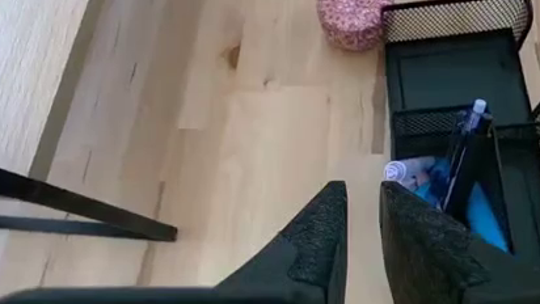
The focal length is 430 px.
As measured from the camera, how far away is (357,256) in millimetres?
300

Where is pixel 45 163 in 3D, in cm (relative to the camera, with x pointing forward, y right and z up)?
(22.3, -10.8, -0.5)

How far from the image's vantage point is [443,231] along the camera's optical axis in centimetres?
7.4

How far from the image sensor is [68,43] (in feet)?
0.779

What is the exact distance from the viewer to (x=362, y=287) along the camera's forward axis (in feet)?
0.959

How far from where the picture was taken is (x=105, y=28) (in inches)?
17.05

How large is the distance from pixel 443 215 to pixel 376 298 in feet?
0.746

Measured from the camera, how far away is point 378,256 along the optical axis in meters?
0.296

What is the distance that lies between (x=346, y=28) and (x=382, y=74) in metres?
0.049

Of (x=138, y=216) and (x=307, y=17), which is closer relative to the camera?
(x=138, y=216)

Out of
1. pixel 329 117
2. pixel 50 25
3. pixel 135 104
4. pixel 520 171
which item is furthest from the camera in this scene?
pixel 135 104

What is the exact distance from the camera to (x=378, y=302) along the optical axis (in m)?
0.286

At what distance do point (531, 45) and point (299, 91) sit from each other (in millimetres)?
191

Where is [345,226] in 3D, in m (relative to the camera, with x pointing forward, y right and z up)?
(0.083, 0.015, -0.014)

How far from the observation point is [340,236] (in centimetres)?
7.6

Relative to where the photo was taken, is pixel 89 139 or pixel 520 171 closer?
pixel 520 171

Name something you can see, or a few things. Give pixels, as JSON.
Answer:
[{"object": "black mesh organizer", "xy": [468, 136]}]

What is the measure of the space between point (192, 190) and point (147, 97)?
10.1 cm
